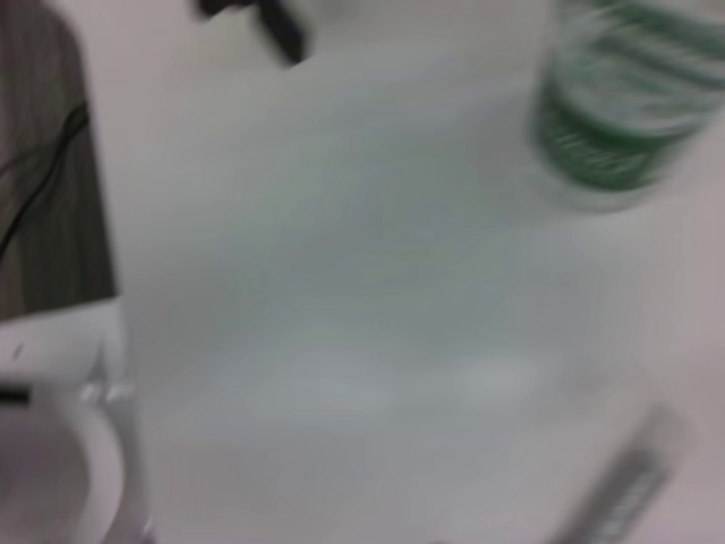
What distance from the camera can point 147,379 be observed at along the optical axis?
0.946 feet

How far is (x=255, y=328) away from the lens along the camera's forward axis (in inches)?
11.33

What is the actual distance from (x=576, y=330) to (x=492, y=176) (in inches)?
2.86

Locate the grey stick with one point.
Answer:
(617, 493)

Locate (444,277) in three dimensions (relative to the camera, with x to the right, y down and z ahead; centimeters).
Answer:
(3.1, 0.1, 28.3)

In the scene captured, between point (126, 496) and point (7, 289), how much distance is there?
59.0cm

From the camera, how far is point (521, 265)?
281 mm

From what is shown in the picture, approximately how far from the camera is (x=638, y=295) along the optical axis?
0.895ft

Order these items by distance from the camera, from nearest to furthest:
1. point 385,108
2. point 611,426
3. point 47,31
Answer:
point 611,426, point 385,108, point 47,31

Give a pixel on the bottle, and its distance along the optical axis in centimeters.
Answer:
(617, 113), 21.4 centimeters

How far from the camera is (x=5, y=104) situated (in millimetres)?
1225

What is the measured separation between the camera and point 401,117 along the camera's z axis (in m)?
0.302

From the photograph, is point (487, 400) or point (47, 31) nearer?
point (487, 400)

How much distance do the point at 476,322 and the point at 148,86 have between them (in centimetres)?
18.5

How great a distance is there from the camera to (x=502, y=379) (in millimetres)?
271

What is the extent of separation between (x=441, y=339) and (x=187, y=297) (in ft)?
0.359

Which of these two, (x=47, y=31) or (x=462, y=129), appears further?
(x=47, y=31)

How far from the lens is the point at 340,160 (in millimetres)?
300

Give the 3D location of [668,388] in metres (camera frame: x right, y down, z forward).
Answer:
(0.114, 0.044, 0.263)
